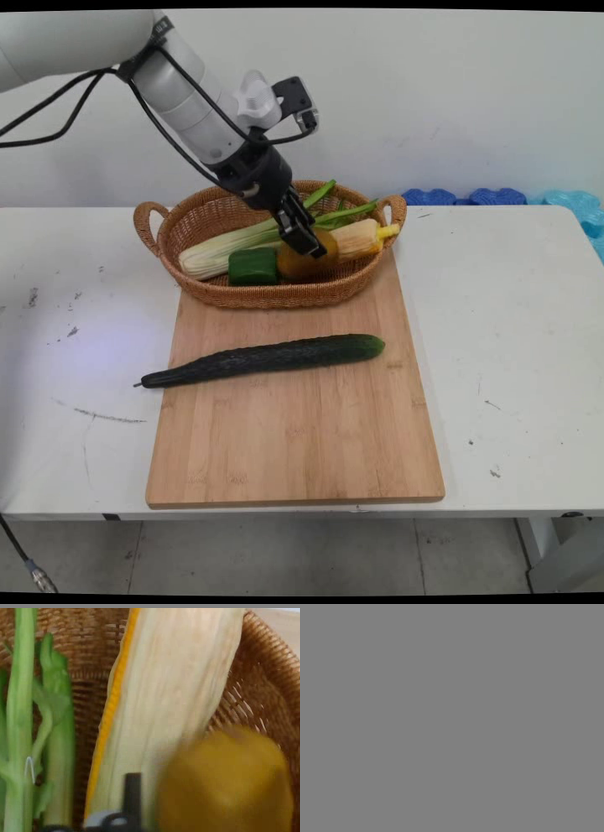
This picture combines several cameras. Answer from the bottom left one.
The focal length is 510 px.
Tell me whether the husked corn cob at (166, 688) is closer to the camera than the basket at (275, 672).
Yes
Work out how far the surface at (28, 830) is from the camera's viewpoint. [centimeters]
From where the picture was taken, the surface at (28, 830) is about 25.7 cm away.
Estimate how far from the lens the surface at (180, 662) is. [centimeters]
Seen from the camera, the surface at (180, 662) lies at a depth of 22.2 cm.
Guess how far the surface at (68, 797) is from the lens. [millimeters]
The z-distance from the camera to the surface at (68, 797) is 276 mm.
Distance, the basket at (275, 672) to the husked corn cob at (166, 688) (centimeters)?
Between the basket at (275, 672) and the husked corn cob at (166, 688), the distance is 6.8 cm.
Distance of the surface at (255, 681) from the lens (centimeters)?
The distance from the camera to the surface at (255, 681) is 27.5 cm.
